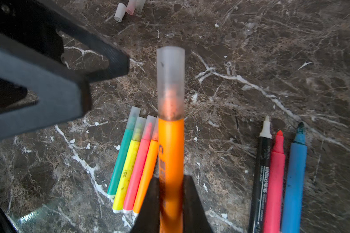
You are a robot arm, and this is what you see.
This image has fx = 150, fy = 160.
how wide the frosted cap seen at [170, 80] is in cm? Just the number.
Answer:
1.5
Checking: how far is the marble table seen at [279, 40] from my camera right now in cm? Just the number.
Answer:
21.2
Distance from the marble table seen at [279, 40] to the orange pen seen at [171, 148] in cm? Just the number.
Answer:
23.2
